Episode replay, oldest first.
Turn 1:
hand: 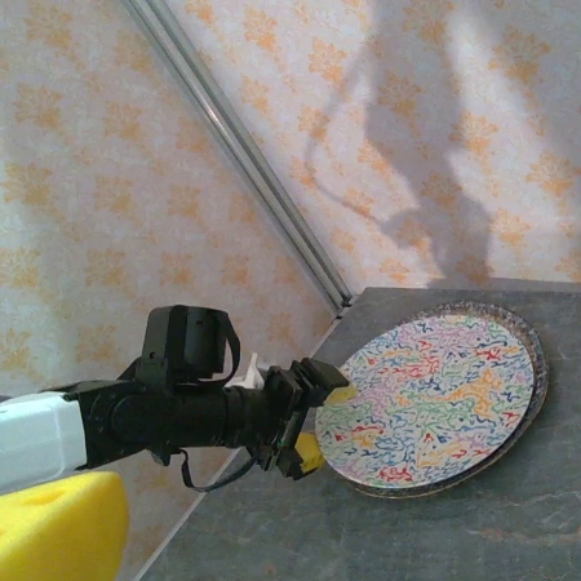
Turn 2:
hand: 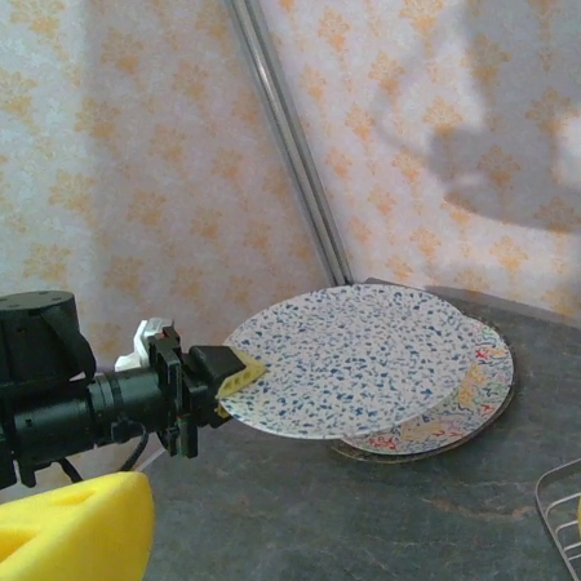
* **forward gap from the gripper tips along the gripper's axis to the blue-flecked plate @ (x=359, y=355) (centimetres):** 34.3
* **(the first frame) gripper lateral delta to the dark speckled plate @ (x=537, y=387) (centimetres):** 17.4 right
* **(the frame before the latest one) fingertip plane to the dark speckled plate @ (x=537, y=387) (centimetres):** 35.0
